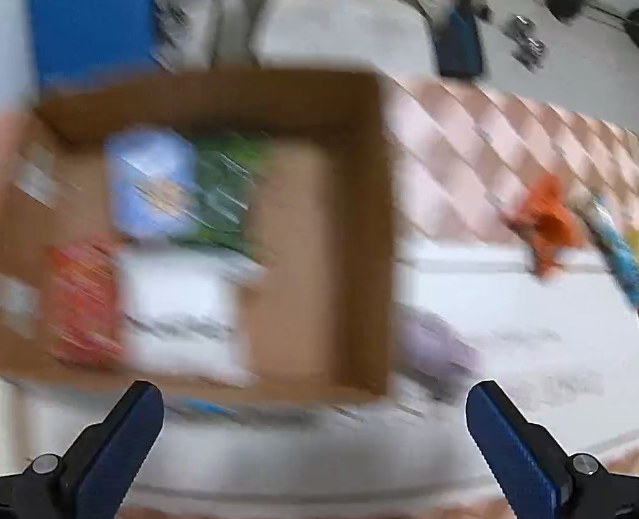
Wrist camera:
Range to the spot at column 550, row 137? A rough figure will do. Spell it out.
Answer:
forty-one centimetres
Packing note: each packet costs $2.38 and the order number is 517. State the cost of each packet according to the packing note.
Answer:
Each packet costs $2.38.
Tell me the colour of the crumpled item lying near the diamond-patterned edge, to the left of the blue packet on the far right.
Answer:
It is orange.
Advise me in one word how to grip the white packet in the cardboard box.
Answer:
Gently
From where this photo was taken, how far away is the open cardboard box at column 360, row 238? A rough figure will do. Spell it out.
Answer:
thirty-four centimetres
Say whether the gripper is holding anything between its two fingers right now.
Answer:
No, it's empty.
How far from the camera would you say the spot at column 626, row 235 is? A rough figure will do. Spell it out.
Answer:
thirty-nine centimetres
